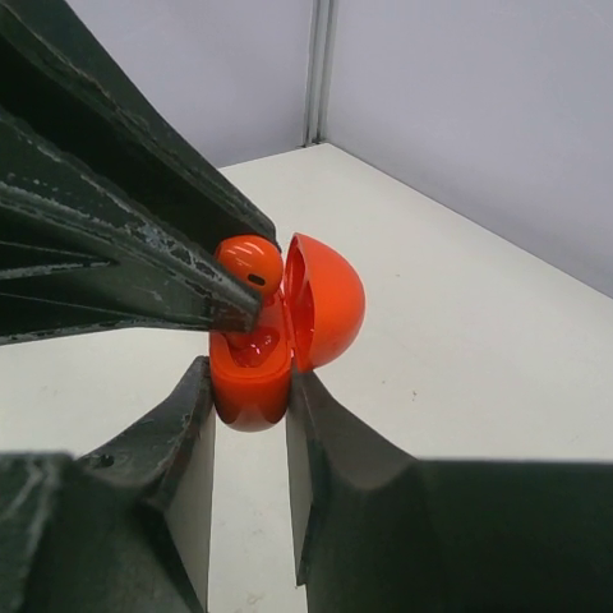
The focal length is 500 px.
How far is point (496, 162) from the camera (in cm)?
63.8
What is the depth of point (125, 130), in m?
0.093
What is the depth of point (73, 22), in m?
0.089
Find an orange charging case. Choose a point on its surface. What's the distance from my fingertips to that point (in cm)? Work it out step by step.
Where the fingertips would meet: at (253, 369), depth ≈ 14.9 cm
Orange charging case: at (312, 319), depth ≈ 11.2 cm
Forward = object depth - fingertip depth = 11.2 - 14.9 = -3.7 cm
Right of the fingertips ≈ 1.3 cm
Down from the fingertips ≈ -1.5 cm
Distance = √(forward² + right² + down²) = √((-3.7)² + 1.3² + (-1.5)²) = 4.2 cm
